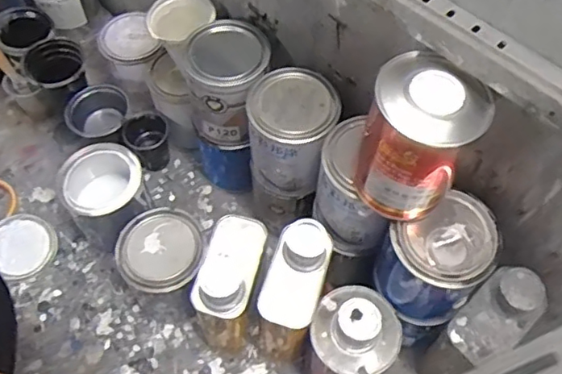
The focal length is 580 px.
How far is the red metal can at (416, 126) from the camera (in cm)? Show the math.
Edges: (455, 66), (366, 204)
True size ≈ 15.6 cm
Apparent size = √((455 − 366)² + (204 − 66)²) = 164 px
Distance = focal length × true size / apparent size = 580 × 15.6 / 164 = 55.2 cm
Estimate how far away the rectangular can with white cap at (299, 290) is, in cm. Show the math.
Edges: (317, 220), (267, 354)
True size ≈ 17.2 cm
Apparent size = √((317 − 267)² + (354 − 220)²) = 143 px
Distance = focal length × true size / apparent size = 580 × 17.2 / 143 = 69.8 cm
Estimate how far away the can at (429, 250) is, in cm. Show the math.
Edges: (482, 202), (390, 303)
True size ≈ 15.0 cm
Apparent size = √((482 − 390)² + (303 − 202)²) = 137 px
Distance = focal length × true size / apparent size = 580 × 15.0 / 137 = 63.5 cm
